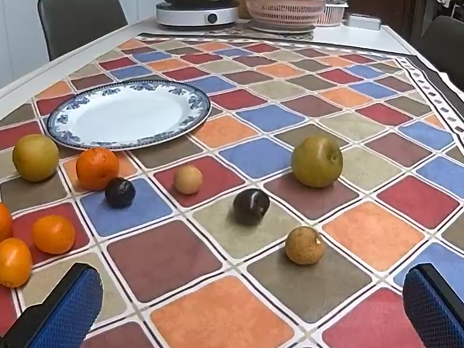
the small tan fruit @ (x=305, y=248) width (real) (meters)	0.027
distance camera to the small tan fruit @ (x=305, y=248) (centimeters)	24.9
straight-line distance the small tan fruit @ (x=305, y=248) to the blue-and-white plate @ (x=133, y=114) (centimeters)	31.9
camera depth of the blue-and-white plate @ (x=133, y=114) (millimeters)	470
